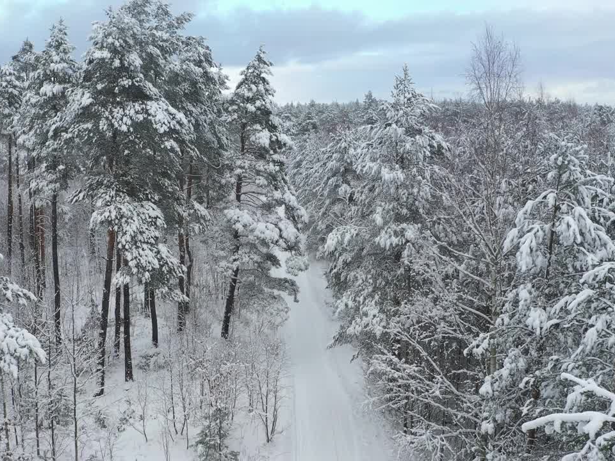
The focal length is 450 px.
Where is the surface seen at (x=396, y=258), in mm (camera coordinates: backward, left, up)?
(-16494, -3150, -1025)

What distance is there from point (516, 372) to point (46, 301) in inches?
813

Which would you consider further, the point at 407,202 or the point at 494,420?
the point at 407,202

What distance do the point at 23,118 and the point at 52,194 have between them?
6890 mm

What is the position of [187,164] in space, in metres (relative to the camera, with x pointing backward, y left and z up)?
(-22.07, 6.02, 3.31)

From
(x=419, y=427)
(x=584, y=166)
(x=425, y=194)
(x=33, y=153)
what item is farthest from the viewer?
(x=33, y=153)

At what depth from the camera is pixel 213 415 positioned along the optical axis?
15543 mm

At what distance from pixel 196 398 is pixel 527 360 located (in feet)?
40.8

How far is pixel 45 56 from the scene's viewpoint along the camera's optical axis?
19480 millimetres

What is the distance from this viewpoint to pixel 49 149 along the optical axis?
16224 millimetres

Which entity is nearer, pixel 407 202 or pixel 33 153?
pixel 407 202

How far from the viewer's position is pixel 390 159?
1574 centimetres

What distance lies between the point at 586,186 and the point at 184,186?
20212mm

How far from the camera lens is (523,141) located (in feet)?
49.4

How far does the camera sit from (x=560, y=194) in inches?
360

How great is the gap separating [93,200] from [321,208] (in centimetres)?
2067

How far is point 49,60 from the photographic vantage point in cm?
1922

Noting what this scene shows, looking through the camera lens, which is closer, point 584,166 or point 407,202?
point 584,166

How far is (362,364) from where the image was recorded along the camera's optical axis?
75.2 ft

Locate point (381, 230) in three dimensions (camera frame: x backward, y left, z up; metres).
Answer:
(-15.99, -2.55, 0.01)

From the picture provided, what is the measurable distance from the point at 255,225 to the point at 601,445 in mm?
16001

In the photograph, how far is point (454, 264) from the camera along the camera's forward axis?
10952 millimetres

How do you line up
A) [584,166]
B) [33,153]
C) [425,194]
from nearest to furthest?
[584,166]
[425,194]
[33,153]
